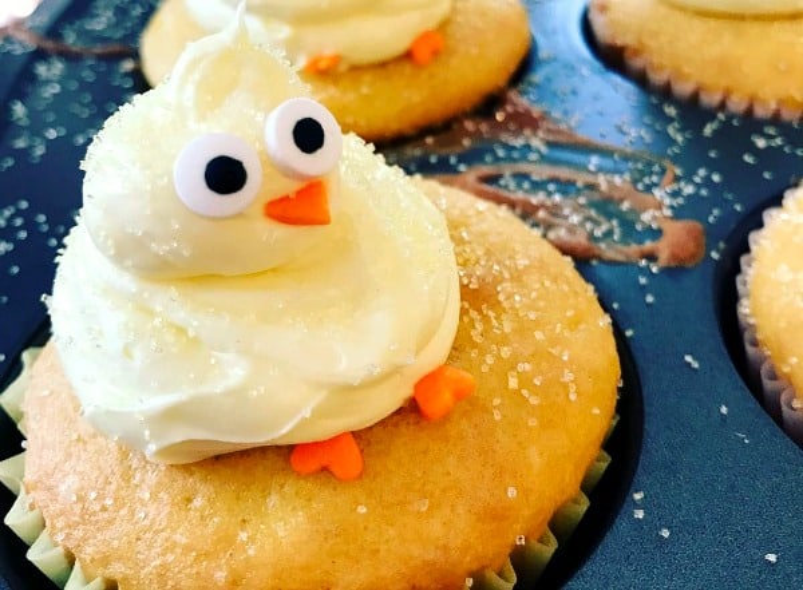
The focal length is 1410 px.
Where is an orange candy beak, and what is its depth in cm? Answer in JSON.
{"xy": [301, 206], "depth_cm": 16.5}
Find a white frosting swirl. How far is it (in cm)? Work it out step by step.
Position in the image: (242, 282)
Edges: (82, 214), (439, 363)
Size in the image = √((439 - 82)² + (363 - 214)²) = 387 px
True size ≈ 4.6 cm
Distance = focal length × true size / size in the image = 1410 × 4.6 / 387 = 16.8 cm
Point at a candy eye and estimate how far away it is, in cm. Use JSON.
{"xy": [217, 175], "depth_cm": 15.8}
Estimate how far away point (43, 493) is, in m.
0.183
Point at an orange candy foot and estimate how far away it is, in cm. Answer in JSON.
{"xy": [329, 458], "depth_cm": 17.3}
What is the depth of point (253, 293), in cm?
17.0
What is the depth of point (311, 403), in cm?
16.8
